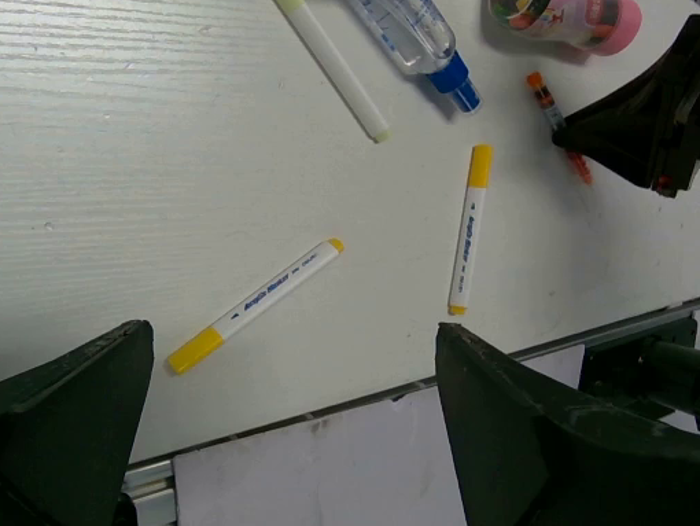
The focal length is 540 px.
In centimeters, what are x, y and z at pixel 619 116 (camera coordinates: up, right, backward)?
(9.9, 18.1, -37.5)

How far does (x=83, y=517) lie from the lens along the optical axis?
4.02 inches

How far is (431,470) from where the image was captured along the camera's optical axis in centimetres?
41.8

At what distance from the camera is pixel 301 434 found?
13.38 inches

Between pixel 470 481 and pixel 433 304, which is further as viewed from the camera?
pixel 433 304

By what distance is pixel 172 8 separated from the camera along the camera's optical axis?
0.258 meters

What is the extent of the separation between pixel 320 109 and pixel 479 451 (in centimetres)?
24.4

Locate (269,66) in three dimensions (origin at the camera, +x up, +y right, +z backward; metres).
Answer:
(0.107, -0.044, -0.292)

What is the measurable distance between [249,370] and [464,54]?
252 millimetres

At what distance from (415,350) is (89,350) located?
30.1 centimetres

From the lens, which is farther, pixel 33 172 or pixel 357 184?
pixel 357 184

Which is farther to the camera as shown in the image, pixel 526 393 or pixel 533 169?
pixel 533 169

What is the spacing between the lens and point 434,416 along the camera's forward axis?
40.8cm

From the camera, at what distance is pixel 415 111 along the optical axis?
0.355 metres

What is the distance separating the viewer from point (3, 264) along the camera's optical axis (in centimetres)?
23.4

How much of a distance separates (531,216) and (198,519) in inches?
12.90

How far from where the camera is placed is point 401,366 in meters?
0.387

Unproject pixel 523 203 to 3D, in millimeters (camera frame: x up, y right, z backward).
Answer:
(46, 135, -432)

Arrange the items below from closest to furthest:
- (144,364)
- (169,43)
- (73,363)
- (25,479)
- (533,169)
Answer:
(25,479), (73,363), (144,364), (169,43), (533,169)

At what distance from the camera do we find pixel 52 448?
0.295 ft

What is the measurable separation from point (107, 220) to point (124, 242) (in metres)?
0.014

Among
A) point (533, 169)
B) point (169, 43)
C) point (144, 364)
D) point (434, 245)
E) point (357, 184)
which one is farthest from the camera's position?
point (533, 169)

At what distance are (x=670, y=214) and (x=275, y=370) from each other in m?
0.454
